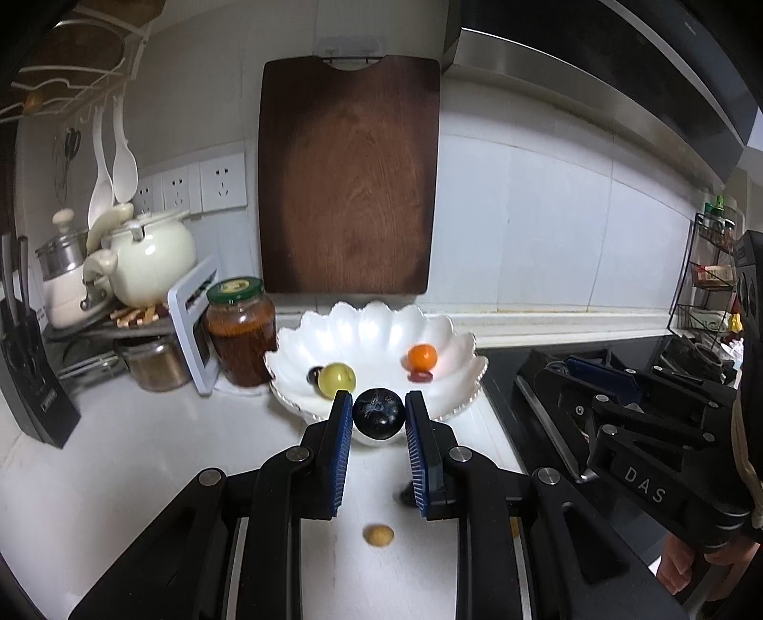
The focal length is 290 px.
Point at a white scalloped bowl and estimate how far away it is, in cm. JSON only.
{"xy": [372, 338], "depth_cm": 48.7}
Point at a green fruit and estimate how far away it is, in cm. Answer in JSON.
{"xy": [335, 377], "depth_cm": 35.3}
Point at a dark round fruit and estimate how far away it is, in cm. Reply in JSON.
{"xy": [377, 409], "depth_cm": 11.5}
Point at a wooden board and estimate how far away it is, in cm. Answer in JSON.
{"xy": [348, 143], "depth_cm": 36.0}
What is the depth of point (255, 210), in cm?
42.1
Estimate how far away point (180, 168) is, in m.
0.363
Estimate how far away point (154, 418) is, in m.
0.315
